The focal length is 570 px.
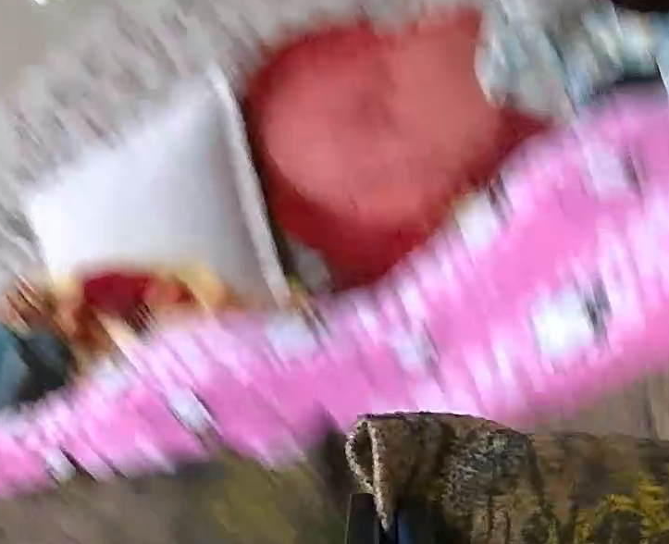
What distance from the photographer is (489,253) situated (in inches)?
15.97

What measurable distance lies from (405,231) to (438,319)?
23.9 cm

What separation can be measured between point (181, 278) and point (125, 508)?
403mm

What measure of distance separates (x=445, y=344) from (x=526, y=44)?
0.411m

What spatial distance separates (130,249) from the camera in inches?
29.80

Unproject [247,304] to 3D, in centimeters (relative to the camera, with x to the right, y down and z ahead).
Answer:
(-8.3, 3.0, 53.6)

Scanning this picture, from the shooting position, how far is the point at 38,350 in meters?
0.688

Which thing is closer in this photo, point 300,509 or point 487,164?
point 300,509

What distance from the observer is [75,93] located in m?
0.839

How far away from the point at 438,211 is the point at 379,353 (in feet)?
0.784

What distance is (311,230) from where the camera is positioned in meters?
0.745

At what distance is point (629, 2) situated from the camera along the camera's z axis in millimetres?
857

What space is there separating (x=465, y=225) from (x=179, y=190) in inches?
17.43

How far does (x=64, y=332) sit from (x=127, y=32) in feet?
1.548

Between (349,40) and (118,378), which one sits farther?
(349,40)

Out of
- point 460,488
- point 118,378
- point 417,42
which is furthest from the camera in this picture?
point 417,42

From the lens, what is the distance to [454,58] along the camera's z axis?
2.098 ft

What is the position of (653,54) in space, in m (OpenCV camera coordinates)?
(0.364, -0.272, 0.558)

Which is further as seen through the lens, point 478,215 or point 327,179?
point 327,179

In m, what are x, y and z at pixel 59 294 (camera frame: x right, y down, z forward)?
(-0.377, 0.020, 0.713)

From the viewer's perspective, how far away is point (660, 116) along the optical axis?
358 millimetres

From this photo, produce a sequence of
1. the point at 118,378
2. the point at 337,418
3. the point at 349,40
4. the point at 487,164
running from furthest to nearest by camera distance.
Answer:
the point at 349,40, the point at 487,164, the point at 118,378, the point at 337,418

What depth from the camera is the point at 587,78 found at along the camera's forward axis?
601 mm
